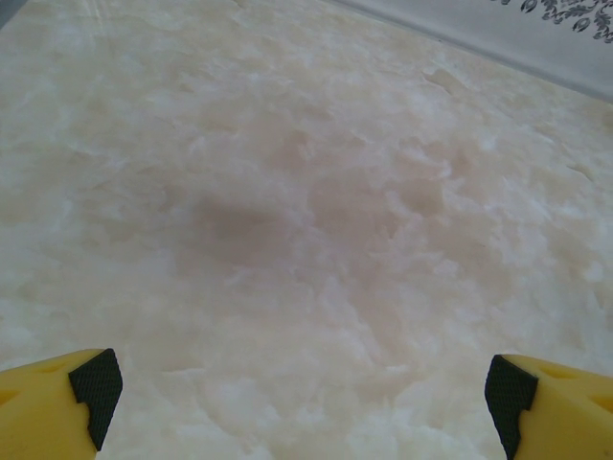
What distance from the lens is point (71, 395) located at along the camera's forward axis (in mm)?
76

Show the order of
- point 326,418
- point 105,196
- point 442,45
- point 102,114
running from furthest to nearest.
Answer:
1. point 442,45
2. point 102,114
3. point 105,196
4. point 326,418

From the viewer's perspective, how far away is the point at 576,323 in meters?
0.280

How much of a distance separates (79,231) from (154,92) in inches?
4.91

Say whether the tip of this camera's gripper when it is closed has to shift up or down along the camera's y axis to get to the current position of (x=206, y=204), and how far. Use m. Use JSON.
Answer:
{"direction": "up", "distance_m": 0.054}

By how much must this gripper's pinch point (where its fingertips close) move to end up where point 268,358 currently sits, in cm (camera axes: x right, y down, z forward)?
(-2.0, 4.1, 13.2)

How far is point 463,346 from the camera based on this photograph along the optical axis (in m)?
0.254

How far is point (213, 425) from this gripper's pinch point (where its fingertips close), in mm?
140

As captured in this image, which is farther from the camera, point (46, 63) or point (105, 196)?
point (46, 63)

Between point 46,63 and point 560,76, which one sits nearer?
point 46,63

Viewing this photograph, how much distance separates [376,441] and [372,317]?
73 millimetres

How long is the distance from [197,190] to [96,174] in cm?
6.8

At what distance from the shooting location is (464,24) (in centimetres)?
39.9

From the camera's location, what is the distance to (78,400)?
0.078 meters

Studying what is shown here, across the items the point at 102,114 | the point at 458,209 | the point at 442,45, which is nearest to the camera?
the point at 102,114

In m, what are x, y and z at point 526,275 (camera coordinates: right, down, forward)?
(0.175, 0.033, 0.289)

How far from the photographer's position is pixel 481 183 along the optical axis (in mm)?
320

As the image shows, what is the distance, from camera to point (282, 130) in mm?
300

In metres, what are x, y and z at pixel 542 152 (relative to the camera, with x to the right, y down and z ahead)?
(0.229, -0.076, 0.352)

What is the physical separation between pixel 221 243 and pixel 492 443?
0.212 meters

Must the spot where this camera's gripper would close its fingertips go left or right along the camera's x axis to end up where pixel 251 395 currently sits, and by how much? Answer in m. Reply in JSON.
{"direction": "left", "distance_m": 0.029}

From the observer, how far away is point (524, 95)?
38.3 centimetres

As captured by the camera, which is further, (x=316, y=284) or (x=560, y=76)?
(x=560, y=76)

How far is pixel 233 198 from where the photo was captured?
26.6 centimetres

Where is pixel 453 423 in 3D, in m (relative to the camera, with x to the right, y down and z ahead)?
(0.095, 0.118, 0.231)

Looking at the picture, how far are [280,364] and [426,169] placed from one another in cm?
19.8

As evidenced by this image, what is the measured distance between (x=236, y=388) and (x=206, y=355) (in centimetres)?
2.6
